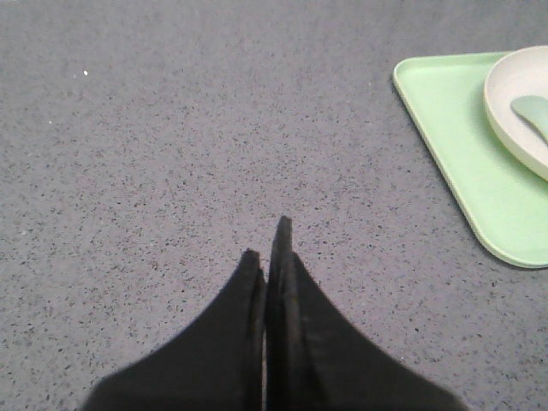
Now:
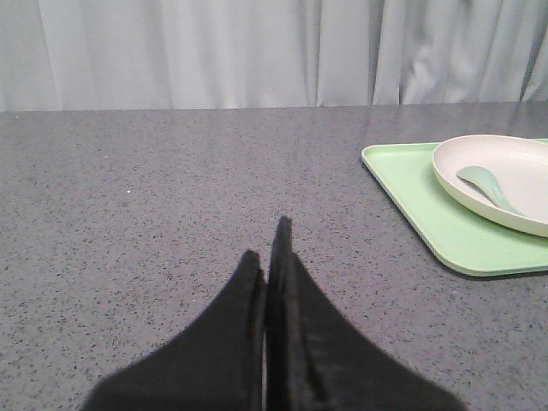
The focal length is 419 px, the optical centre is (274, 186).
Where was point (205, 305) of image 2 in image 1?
[198, 308]
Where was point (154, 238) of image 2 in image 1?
[136, 207]
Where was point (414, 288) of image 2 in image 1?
[447, 283]
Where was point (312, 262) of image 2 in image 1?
[325, 243]
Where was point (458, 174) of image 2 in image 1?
[513, 105]
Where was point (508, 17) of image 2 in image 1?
out of view
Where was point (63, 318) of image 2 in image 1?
[31, 328]
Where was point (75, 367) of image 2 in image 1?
[48, 400]
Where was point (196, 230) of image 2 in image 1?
[186, 195]
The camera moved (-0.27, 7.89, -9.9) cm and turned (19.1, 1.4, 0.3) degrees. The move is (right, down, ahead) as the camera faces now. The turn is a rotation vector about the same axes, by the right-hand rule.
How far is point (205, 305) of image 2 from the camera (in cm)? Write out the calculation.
Same point in image 1: (198, 308)
Lens distortion: small
Corrected for the turn = (198, 308) rotated by (-19.1, -1.4, -0.3) degrees = (174, 485)
Parallax in y = 485 - 305 = 180 px
Pixels from centre = 485 - 186 = 299 px
Depth = (focal length * move down - pixels from centre * move ahead) / parallax = (419 * 7.89 - 299 * (-9.9)) / 180 = (3305.91 - (-2960.1)) / 180 = 6266.01 / 180 = 34.8 cm
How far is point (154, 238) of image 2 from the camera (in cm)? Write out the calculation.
Same point in image 1: (136, 207)
Lens distortion: small
Corrected for the turn = (136, 207) rotated by (-19.1, -1.4, -0.3) degrees = (114, 357)
Parallax in y = 357 - 238 = 119 px
Pixels from centre = 357 - 186 = 171 px
Depth = (focal length * move down - pixels from centre * move ahead) / parallax = (419 * 7.89 - 171 * (-9.9)) / 119 = (3305.91 - (-1692.9)) / 119 = 4998.81 / 119 = 42.0 cm
